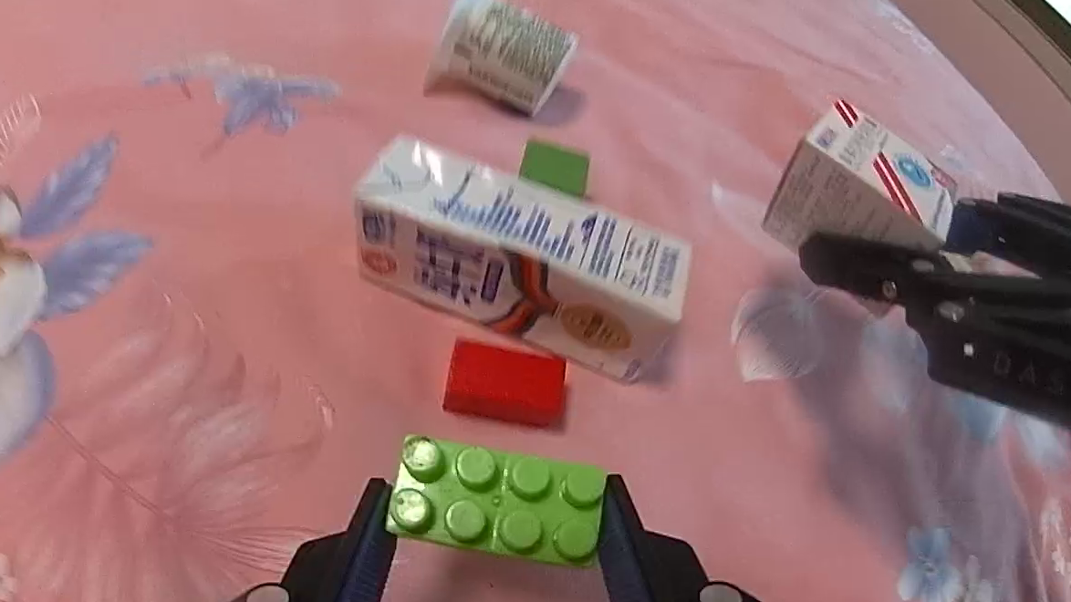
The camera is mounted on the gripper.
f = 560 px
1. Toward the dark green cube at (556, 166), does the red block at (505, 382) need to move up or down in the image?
up
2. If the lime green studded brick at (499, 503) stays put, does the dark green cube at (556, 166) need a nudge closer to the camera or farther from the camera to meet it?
closer
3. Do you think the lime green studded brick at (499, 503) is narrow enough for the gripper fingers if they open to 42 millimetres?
yep
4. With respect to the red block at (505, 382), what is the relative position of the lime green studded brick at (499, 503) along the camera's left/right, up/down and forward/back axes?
left by 2 millimetres, down by 20 millimetres and back by 82 millimetres
